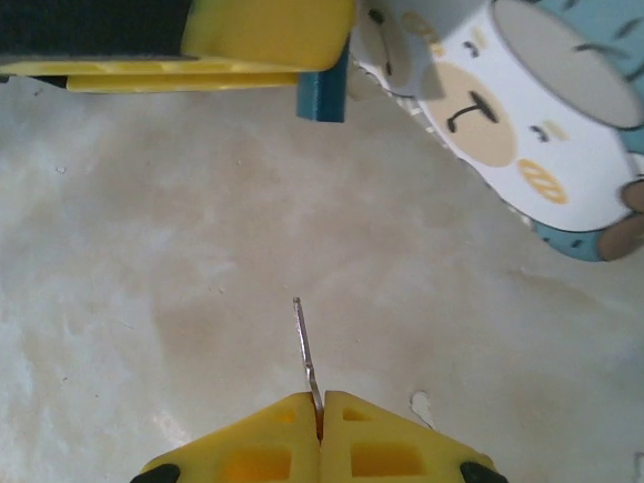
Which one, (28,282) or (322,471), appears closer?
(322,471)

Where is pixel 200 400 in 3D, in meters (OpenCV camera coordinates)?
(-0.038, 0.049, 0.134)

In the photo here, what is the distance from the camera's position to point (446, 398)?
4.50 inches

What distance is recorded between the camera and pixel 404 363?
0.12 metres

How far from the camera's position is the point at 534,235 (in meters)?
0.12

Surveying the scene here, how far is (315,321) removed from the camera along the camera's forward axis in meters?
0.13

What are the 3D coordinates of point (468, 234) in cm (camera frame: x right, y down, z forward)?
(4.3, -0.2, 12.8)

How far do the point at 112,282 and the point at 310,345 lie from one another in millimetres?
82

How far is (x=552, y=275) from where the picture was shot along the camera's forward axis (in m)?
0.12

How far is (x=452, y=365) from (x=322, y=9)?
91mm

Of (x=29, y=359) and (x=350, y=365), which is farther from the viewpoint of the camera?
(x=29, y=359)

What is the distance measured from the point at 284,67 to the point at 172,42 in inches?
0.93

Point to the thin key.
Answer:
(305,346)

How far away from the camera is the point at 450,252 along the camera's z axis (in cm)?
12.8

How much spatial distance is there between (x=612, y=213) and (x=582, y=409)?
0.171 feet

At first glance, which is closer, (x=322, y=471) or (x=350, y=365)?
(x=322, y=471)

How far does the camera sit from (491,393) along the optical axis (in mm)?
112

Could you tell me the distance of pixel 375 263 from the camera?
13.4 cm
